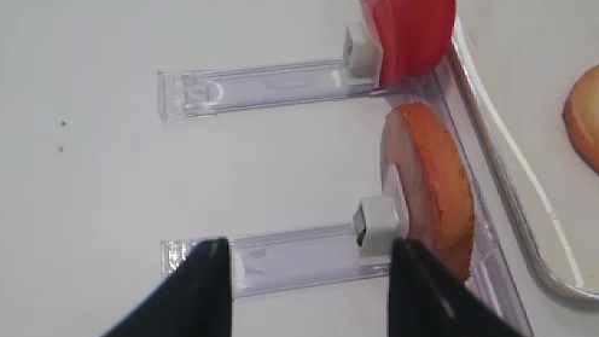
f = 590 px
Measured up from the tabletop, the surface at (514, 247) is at 0.000 metres.
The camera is 0.310 metres above the tabletop.
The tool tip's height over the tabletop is 0.196 metres.
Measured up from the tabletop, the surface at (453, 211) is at 0.092 metres.
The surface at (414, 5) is 0.070 metres above the tabletop.
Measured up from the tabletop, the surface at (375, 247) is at 0.026 metres.
